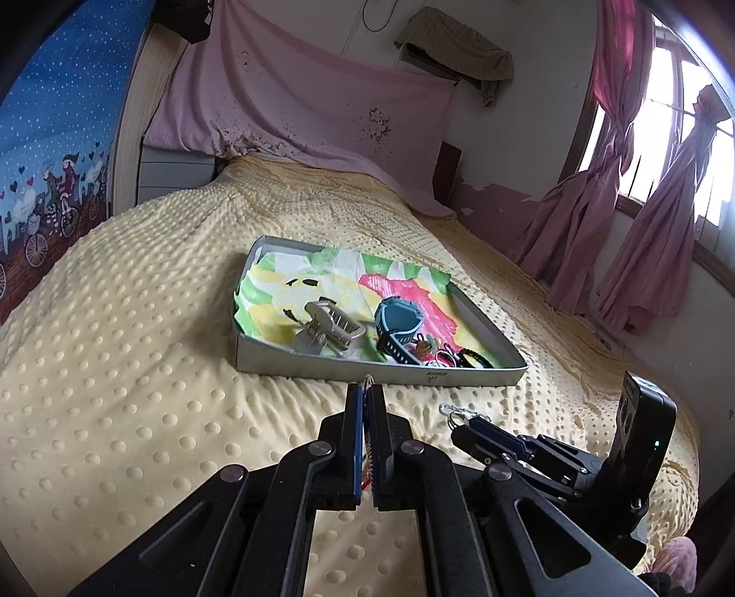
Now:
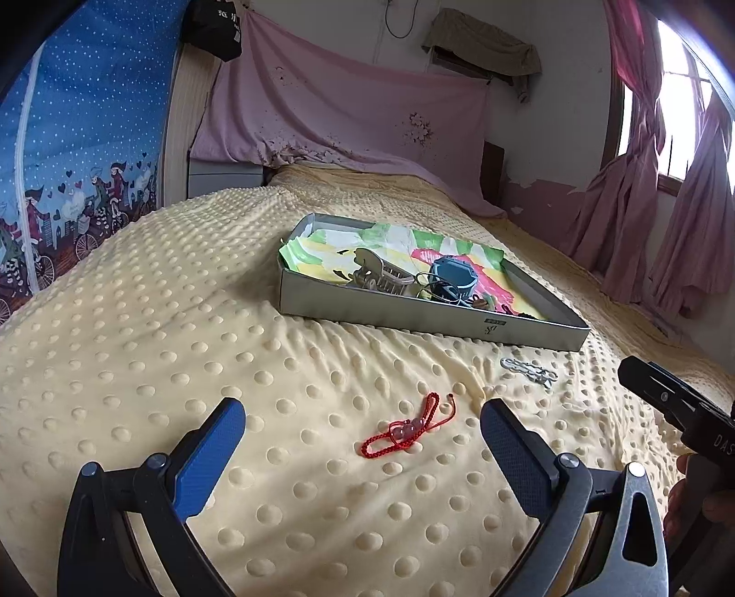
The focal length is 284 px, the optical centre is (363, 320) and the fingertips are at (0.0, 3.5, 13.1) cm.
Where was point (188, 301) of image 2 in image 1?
[148, 359]
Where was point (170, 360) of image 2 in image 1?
[147, 436]
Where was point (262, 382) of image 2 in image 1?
[232, 454]
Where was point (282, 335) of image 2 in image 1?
[242, 400]
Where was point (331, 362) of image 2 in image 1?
[288, 425]
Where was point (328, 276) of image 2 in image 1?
[278, 318]
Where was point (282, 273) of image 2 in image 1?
[238, 337]
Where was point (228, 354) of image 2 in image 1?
[198, 425]
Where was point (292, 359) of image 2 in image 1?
[255, 428]
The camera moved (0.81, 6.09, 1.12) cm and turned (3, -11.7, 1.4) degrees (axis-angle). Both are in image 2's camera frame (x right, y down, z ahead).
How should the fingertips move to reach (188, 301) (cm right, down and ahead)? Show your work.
Match in image 1: (148, 359)
Lens distortion: too large to triangulate
Depth ≈ 19.7 cm
Right of the camera ≈ -14.1 cm
Down from the camera ≈ -1.5 cm
From the fingertips = (right, down, depth) - fingertips = (-14.1, -1.5, 19.7) - (0.0, 3.5, 13.1) = (-14.1, -5.0, 6.6) cm
Would closing now pinch that exact spot? no
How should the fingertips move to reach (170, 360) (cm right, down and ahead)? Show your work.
Match in image 1: (147, 436)
Lens distortion: too large to triangulate
Depth ≈ 14.0 cm
Right of the camera ≈ -11.5 cm
Down from the camera ≈ 2.4 cm
From the fingertips = (right, down, depth) - fingertips = (-11.5, 2.4, 14.0) - (0.0, 3.5, 13.1) = (-11.5, -1.1, 0.9) cm
Would closing now pinch that exact spot? no
